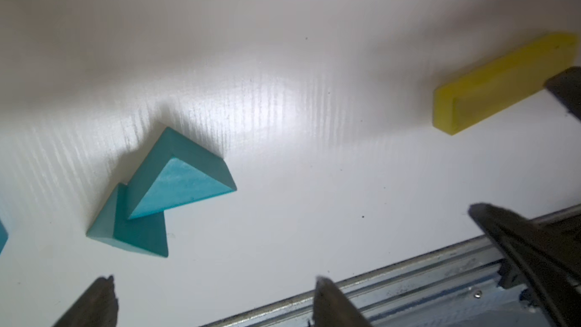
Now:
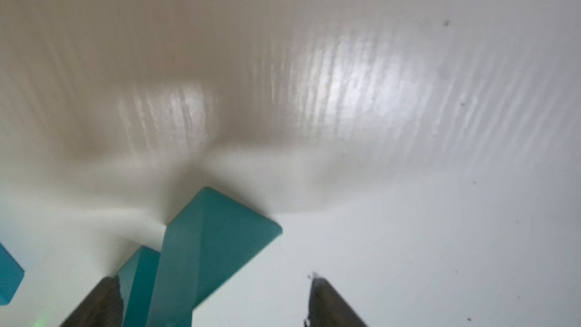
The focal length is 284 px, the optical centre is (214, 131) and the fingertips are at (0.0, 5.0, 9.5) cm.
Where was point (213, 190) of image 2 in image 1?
[174, 131]
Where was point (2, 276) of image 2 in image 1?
out of view
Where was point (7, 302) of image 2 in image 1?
out of view
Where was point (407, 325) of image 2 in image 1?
[327, 229]
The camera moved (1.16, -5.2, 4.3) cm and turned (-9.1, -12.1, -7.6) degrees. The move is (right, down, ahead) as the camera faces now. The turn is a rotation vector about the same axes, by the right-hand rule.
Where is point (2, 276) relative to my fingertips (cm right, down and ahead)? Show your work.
Same point in image 1: out of view, so can't triangulate
Depth by eye: about 12.8 cm
Right of the camera: about -9.6 cm
Down from the camera: about 6.1 cm
Offset = (right, down, depth) - fingertips = (-9.6, 6.1, 12.8) - (0.0, 5.0, 9.5) = (-9.6, 1.1, 3.3) cm
Between the fingers? no
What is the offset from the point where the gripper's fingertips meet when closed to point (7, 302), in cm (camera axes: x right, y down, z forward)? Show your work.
Same point in image 1: out of view, so can't triangulate
Depth by eye: about 13.0 cm
Right of the camera: about -9.5 cm
Down from the camera: about 7.3 cm
Offset = (right, down, depth) - fingertips = (-9.5, 7.3, 13.0) - (0.0, 5.0, 9.5) = (-9.5, 2.3, 3.5) cm
Between the fingers? no
